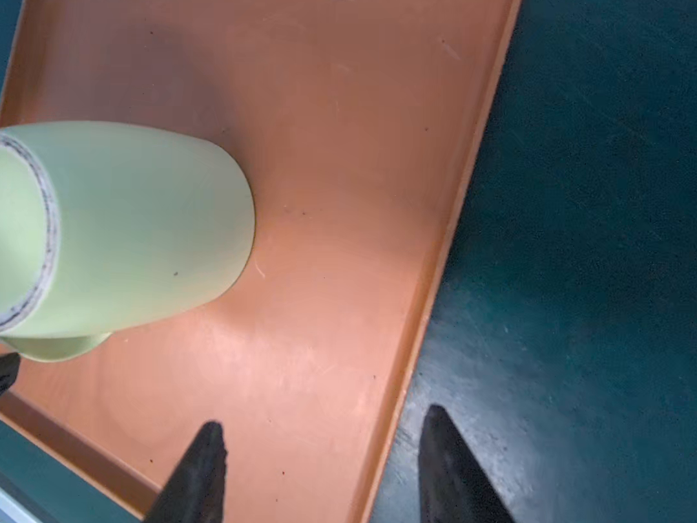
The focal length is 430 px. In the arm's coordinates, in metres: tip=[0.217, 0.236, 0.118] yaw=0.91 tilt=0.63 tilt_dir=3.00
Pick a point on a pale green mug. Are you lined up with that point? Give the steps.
Pale green mug: pixel (92, 223)
Going straight down, the gripper lands at: (381, 339)
Gap right in the image ≈ -0.076 m
Gap up in the image ≈ 0.046 m
Image right, in the arm's axes = (cos(yaw), sin(yaw)) = (cos(0.91), sin(0.91)) = (0.614, 0.790)
Image up, in the arm's axes = (-sin(yaw), cos(yaw)) = (-0.790, 0.614)
Move = gap right × image right + gap up × image up = -0.076 × (0.614, 0.790) + 0.046 × (-0.790, 0.614) = (-0.083, -0.032) m
Goal = tip + move = (0.217, 0.236) + (-0.083, -0.032) = (0.134, 0.204) m
Length of the move = √((-0.083)² + (-0.032)²) = 0.089 m
Lined up (within 0.02 m)? 0.089 ≥ 0.02, so no
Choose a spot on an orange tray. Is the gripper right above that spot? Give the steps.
Orange tray: pixel (277, 2)
Going straight down, the gripper lands at: (381, 339)
Gap right in the image ≈ -0.050 m
Gap up in the image ≈ 0.150 m
Image right, in the arm's axes = (cos(yaw), sin(yaw)) = (cos(0.91), sin(0.91)) = (0.614, 0.790)
Image up, in the arm's axes = (-sin(yaw), cos(yaw)) = (-0.790, 0.614)
Move = gap right × image right + gap up × image up = -0.050 × (0.614, 0.790) + 0.150 × (-0.790, 0.614) = (-0.149, 0.053) m
Goal = tip + move = (0.217, 0.236) + (-0.149, 0.053) = (0.068, 0.289) m
Length of the move = √((-0.149)² + 0.053²) = 0.158 m
Lined up (within 0.02 m)? 0.158 ≥ 0.02, so no
